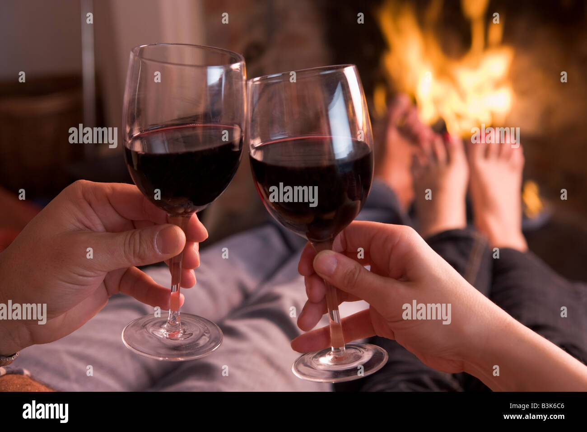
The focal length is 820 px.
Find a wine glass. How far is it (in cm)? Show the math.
Pixel: (181, 163)
Edge pixels: (171, 359), (188, 46)
Span in pixels = √((188 − 171)² + (359 − 46)²) = 313 px
Actual span ≈ 18.6 cm
Distance = focal length × actual span / span in pixels = 820 × 18.6 / 313 = 48.7 cm
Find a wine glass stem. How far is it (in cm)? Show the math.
Pixel: (175, 283)
Edge pixels: (173, 336), (180, 216)
Span in pixels = √((180 − 173)² + (336 − 216)²) = 120 px
Actual span ≈ 7.8 cm
Distance = focal length × actual span / span in pixels = 820 × 7.8 / 120 = 53.3 cm
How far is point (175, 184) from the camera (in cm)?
48.5
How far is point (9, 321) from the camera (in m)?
0.555
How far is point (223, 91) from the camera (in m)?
0.487
